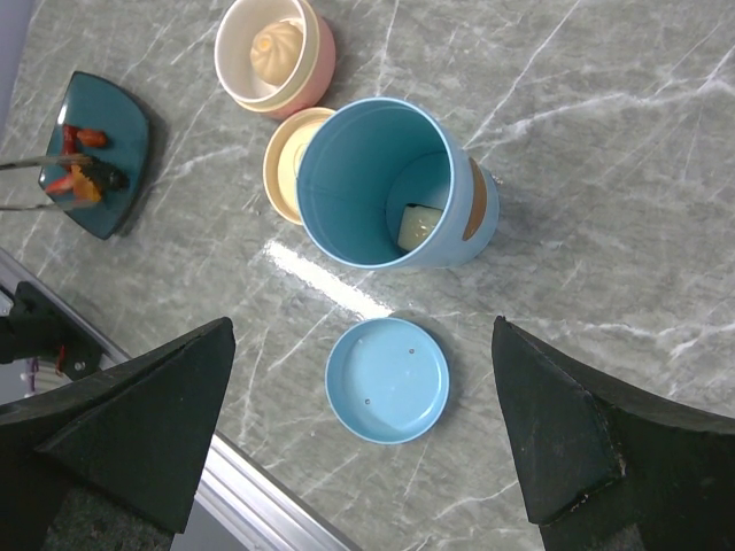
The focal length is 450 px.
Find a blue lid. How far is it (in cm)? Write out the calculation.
Location: (386, 379)
Opposite edges: (387, 318), (387, 443)
Size in the image = 443 - 318 = 125 px
True size ≈ 11.2 cm
Depth = focal length × true size / size in the image = 450 × 11.2 / 125 = 40.3 cm
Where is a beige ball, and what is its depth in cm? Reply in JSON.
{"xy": [277, 45], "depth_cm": 42.5}
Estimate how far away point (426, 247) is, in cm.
27.0
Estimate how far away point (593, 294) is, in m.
0.36
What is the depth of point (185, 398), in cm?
11.3
